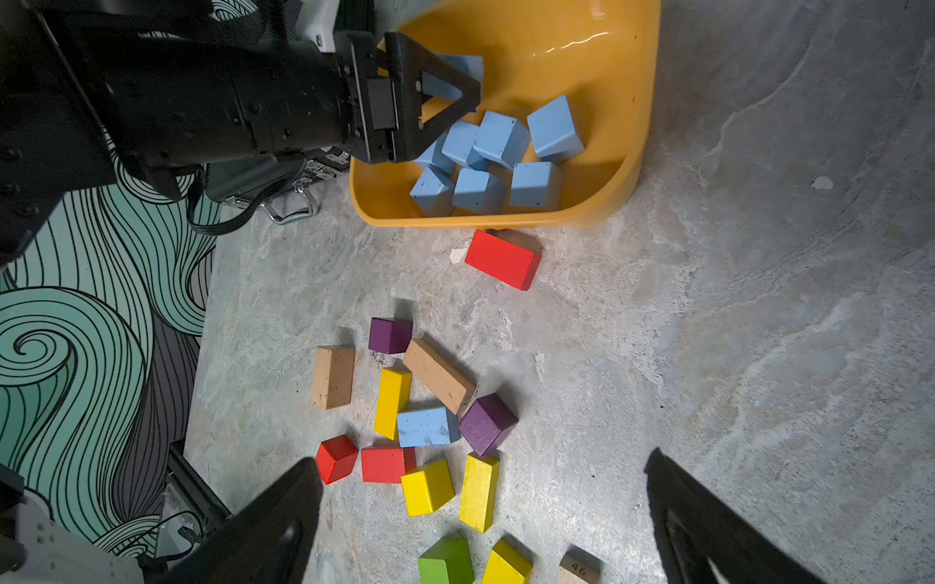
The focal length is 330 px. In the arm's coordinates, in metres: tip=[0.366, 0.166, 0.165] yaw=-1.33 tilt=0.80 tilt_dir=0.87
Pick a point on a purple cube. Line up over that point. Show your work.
Purple cube: at (485, 427)
Spot straight below the gripper: (595, 398)
Gap right in the picture ~ -0.075 m
Gap up in the picture ~ -0.023 m
Picture right, in the arm's axes = (cos(yaw), sin(yaw)) = (cos(-1.33), sin(-1.33)) = (0.238, -0.971)
Picture up, in the arm's axes = (-sin(yaw), cos(yaw)) = (0.971, 0.238)
Move = gap right * picture right + gap up * picture up = -0.075 * (0.238, -0.971) + (-0.023) * (0.971, 0.238) = (-0.040, 0.067) m
Target = tip + move = (0.366, 0.166) + (-0.040, 0.067) = (0.326, 0.233) m
Length of the move = sqrt((-0.040)**2 + 0.067**2) = 0.078 m
Lined up already (within 0.02 m)? 0.078 >= 0.02, so no
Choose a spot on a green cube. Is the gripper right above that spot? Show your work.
Green cube: at (446, 564)
Spot straight below the gripper: (595, 398)
Gap right in the picture ~ -0.114 m
Gap up in the picture ~ -0.124 m
Picture right, in the arm's axes = (cos(yaw), sin(yaw)) = (cos(-1.33), sin(-1.33)) = (0.238, -0.971)
Picture up, in the arm's axes = (-sin(yaw), cos(yaw)) = (0.971, 0.238)
Move = gap right * picture right + gap up * picture up = -0.114 * (0.238, -0.971) + (-0.124) * (0.971, 0.238) = (-0.148, 0.081) m
Target = tip + move = (0.366, 0.166) + (-0.148, 0.081) = (0.218, 0.247) m
Length of the move = sqrt((-0.148)**2 + 0.081**2) = 0.169 m
Lined up (within 0.02 m)? 0.169 >= 0.02, so no
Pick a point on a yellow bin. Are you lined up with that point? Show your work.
Yellow bin: at (553, 47)
Spot straight below the gripper: (595, 398)
Gap right in the picture ~ -0.019 m
Gap up in the picture ~ 0.261 m
Picture right, in the arm's axes = (cos(yaw), sin(yaw)) = (cos(-1.33), sin(-1.33)) = (0.238, -0.971)
Picture up, in the arm's axes = (-sin(yaw), cos(yaw)) = (0.971, 0.238)
Move = gap right * picture right + gap up * picture up = -0.019 * (0.238, -0.971) + 0.261 * (0.971, 0.238) = (0.249, 0.081) m
Target = tip + move = (0.366, 0.166) + (0.249, 0.081) = (0.615, 0.247) m
Length of the move = sqrt(0.249**2 + 0.081**2) = 0.262 m
Lined up (within 0.02 m)? 0.262 >= 0.02, so no
